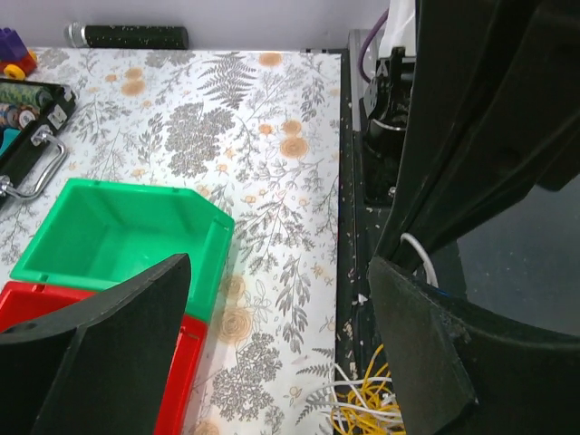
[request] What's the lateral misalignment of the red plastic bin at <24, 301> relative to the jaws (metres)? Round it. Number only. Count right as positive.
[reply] -0.24
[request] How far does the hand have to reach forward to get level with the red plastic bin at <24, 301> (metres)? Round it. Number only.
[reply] 0.07
